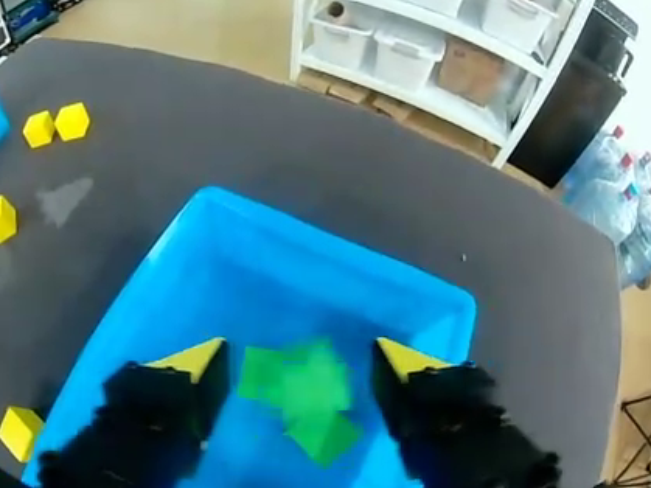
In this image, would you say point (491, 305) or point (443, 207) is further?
point (443, 207)

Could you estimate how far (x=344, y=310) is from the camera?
0.722 feet

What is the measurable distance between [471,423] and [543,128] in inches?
61.28

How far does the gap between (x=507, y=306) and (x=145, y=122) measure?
15.73 inches

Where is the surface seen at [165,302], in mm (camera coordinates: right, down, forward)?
(-98, 37, 183)

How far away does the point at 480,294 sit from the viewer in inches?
9.70

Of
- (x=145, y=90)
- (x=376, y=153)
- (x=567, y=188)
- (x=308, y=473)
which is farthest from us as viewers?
(x=567, y=188)

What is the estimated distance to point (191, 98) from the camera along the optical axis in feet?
1.07

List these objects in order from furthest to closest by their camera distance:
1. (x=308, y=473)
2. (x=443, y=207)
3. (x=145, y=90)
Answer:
(x=145, y=90) > (x=443, y=207) > (x=308, y=473)

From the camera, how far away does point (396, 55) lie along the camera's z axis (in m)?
1.21

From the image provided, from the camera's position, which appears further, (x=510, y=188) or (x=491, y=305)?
(x=510, y=188)

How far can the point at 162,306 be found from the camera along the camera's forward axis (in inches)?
7.15

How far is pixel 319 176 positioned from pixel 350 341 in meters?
0.15

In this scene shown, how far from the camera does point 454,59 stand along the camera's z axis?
4.016ft

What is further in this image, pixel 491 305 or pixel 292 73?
pixel 292 73

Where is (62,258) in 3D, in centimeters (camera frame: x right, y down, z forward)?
(-22.4, 1.6, 21.6)

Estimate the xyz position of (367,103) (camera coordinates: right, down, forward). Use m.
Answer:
(0.207, -0.675, 1.474)

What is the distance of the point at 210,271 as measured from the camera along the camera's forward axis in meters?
0.22

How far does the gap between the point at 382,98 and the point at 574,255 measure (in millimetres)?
1364

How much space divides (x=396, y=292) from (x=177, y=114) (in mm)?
293

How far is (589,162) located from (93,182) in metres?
1.70

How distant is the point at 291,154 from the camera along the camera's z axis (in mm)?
296

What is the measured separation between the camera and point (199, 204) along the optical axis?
175 millimetres
